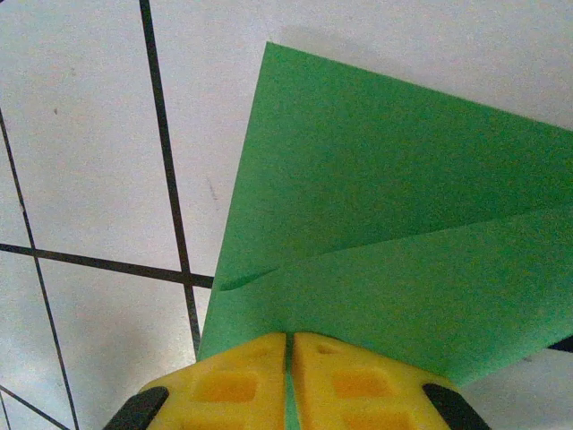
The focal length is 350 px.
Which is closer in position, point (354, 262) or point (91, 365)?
point (354, 262)

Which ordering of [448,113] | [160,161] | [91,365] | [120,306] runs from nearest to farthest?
[448,113]
[160,161]
[120,306]
[91,365]

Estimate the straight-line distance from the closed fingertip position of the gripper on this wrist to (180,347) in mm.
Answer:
46

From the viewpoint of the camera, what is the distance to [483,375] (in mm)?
67

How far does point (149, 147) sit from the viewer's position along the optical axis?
0.104 m

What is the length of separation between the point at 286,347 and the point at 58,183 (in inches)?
4.44

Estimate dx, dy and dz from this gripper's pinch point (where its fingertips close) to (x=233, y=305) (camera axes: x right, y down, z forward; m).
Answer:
(-0.017, -0.011, 0.004)

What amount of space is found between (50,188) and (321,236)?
0.393 feet

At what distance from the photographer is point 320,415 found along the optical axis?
5.5 cm

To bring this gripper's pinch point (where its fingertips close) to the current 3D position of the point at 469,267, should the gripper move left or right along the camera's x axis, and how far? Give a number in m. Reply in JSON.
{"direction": "right", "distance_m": 0.032}

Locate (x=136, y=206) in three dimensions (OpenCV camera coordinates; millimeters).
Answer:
(-48, -4, 114)

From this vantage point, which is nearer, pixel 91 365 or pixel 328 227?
pixel 328 227

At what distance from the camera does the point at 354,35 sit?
6.7 cm

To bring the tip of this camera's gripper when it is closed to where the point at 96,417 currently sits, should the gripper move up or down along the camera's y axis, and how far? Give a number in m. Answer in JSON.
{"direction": "down", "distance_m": 0.059}

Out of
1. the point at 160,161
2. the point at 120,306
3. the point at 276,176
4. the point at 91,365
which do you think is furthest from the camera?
the point at 91,365

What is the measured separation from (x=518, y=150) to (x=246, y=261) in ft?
0.208

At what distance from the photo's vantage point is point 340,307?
0.080 m

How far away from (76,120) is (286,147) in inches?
3.34

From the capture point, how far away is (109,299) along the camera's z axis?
135 millimetres

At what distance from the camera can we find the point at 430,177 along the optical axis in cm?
6.5

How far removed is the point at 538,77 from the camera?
0.054 metres

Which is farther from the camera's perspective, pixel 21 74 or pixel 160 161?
pixel 21 74

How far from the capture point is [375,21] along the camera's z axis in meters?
0.065

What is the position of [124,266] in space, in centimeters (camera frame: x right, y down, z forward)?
(-5.7, 1.7, 12.5)

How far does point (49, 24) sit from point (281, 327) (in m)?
0.123

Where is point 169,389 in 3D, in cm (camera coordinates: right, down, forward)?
(-2.1, 3.1, 6.3)

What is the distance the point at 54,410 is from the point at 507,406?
0.221m
